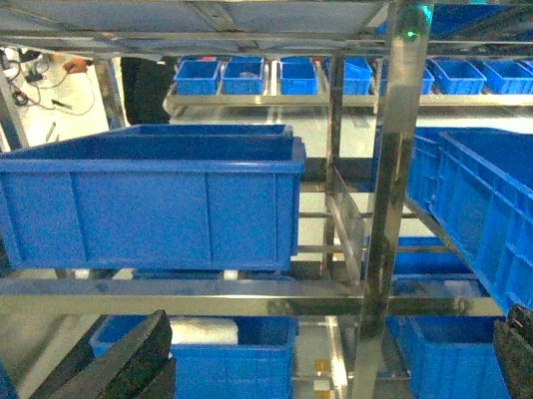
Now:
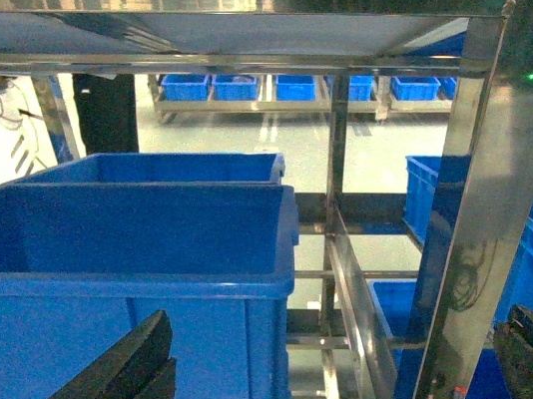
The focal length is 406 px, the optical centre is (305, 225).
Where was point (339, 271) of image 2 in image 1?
[337, 214]
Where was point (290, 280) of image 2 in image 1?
[302, 165]
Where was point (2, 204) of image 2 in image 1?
[84, 148]
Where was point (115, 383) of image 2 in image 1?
on the gripper
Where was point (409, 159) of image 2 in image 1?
hidden
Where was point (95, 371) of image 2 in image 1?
on the gripper
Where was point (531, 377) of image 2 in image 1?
on the gripper
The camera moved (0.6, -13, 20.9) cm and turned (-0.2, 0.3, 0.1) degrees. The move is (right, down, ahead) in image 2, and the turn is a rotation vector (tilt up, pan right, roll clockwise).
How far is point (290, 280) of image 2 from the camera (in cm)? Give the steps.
Match in image 1: (302, 165)
Lens distortion: small
With the camera's turn undone = (302, 165) rotated by (0.2, -0.3, -0.1) degrees = (300, 164)
Disparity in y = 164 − 280 = -116 px
Pixels from centre = 164 − 225 = -61 px
Depth = (focal length × move down − pixels from centre × move ahead) / disparity = (406 × (-13) − (-61) × 20.9) / (-116) = (-5278 − (-1274.9)) / (-116) = -4003.1 / (-116) = 34.5 cm
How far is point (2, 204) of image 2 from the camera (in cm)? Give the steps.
Match in image 1: (84, 148)
Lens distortion: small
With the camera's turn undone = (84, 148) rotated by (0.2, -0.3, -0.1) degrees = (81, 147)
Disparity in x = 81 − 2 = 79 px
Pixels from centre = 81 − 305 = -224 px
Depth = (focal length × move right − pixels from centre × move ahead) / disparity = (406 × 0.6 − (-224) × 20.9) / 79 = (243.6 − (-4681.6)) / 79 = 4925.2 / 79 = 62.3 cm
